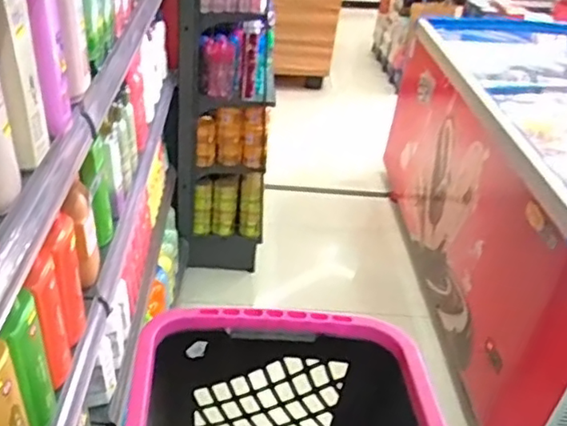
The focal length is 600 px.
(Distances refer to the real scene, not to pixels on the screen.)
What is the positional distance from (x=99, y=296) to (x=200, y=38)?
1.21 metres

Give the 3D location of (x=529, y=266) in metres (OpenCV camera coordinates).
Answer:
(0.717, 0.168, 1.931)

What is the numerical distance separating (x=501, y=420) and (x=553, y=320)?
366 mm

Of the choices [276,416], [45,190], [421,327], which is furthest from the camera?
[421,327]

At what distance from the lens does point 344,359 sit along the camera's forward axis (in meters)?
0.90

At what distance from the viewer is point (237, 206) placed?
232.6 cm

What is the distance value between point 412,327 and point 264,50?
112.2 centimetres

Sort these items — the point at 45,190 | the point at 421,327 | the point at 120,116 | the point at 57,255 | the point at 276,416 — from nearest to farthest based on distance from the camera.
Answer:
the point at 45,190
the point at 57,255
the point at 276,416
the point at 120,116
the point at 421,327

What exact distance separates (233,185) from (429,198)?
0.95 meters

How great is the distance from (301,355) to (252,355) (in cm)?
7.2

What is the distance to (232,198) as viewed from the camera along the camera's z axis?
2.31 metres

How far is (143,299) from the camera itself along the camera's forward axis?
1.56 meters

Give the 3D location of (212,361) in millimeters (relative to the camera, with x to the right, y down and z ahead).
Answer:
(-107, 223, 886)

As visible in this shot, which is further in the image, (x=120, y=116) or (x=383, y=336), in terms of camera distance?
(x=120, y=116)

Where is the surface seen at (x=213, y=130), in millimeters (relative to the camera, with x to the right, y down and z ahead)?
(-250, -280, 2134)

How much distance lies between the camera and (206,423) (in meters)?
0.93

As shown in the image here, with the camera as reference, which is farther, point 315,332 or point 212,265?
point 212,265

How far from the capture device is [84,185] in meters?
0.98

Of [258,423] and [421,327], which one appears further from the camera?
[421,327]

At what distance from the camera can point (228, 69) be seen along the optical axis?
204.9 cm

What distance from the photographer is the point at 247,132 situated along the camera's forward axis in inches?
85.52

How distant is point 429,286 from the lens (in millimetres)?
2308

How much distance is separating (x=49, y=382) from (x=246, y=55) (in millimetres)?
1511
